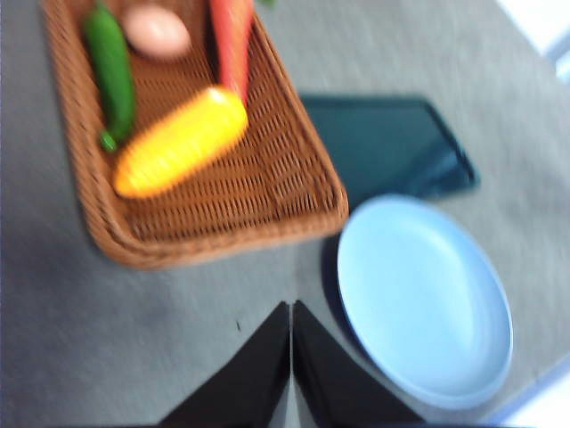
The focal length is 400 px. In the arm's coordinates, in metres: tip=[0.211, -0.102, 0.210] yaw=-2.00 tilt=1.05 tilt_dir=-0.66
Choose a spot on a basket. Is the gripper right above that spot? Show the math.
Basket: at (294, 191)
Spot straight below the gripper: (182, 425)
Error right in the picture ≈ 0.063 m
Error up in the picture ≈ 0.187 m
Picture right, in the arm's axes = (cos(yaw), sin(yaw)) = (cos(-2.00), sin(-2.00)) = (-0.416, -0.909)
Picture up, in the arm's axes = (-sin(yaw), cos(yaw)) = (0.909, -0.416)
Move = error right × picture right + error up × picture up = 0.063 × (-0.416, -0.909) + 0.187 × (0.909, -0.416) = (0.144, -0.135) m
Goal = tip + move = (0.211, -0.102) + (0.144, -0.135) = (0.355, -0.237) m
Length of the move = √(0.144² + (-0.135)²) = 0.197 m
Lined up (within 0.02 m)? 0.197 ≥ 0.02, so no
